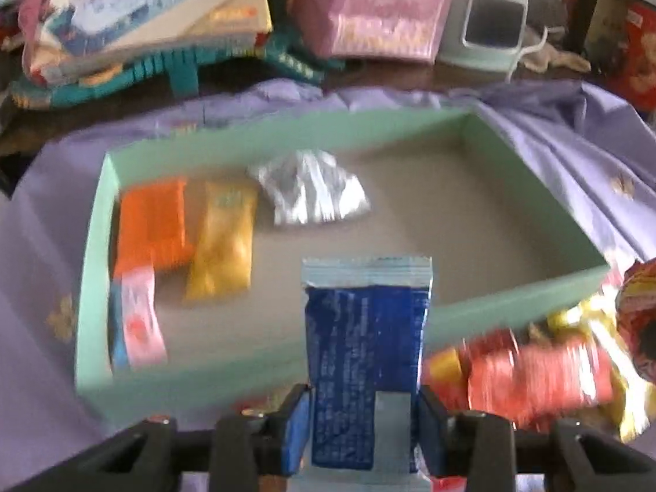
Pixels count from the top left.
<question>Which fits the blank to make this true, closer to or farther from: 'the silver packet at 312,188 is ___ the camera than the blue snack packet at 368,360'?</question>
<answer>farther from</answer>
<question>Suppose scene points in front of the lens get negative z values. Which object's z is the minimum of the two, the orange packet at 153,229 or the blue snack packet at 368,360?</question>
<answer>the orange packet</answer>
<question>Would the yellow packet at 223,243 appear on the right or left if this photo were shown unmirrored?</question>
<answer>left</answer>
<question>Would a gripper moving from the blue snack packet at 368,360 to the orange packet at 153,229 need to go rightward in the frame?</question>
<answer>no</answer>
